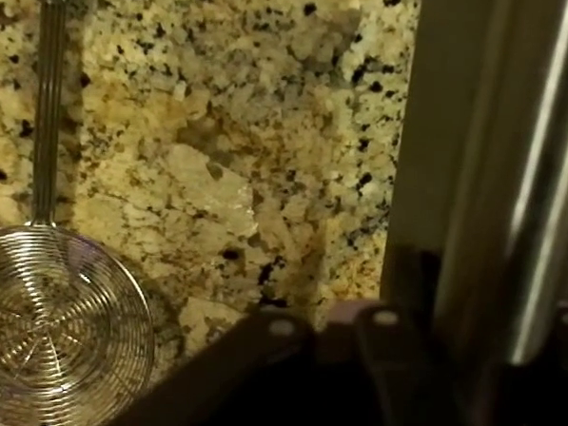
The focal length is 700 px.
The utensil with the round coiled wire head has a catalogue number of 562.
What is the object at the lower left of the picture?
A wire skimmer or strainer
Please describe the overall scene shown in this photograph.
The photograph shows a speckled stone countertop in yellow, brown and black tones, viewed from close range. A coiled wire utensil with a long handle lies on the left, and a shiny metallic surface runs along the right side. Dark gripper parts are visible at the bottom edge.
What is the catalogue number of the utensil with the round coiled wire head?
562
Determine whether the spot at pixel <85, 198> is positioned farther from the camera than the spot at pixel <538, 218>.
yes
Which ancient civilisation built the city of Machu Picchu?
The Inca civilisation
Estimate the real-world distance between the point at pixel <550, 146> and the spot at pixel <55, 35>. Reply in plain English.
Just about 30.6 cm.
Is the camera closer to the spot at pixel <330, 269> than to the point at pixel <550, 146>?
no
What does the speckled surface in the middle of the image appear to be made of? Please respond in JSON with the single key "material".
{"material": "granite"}
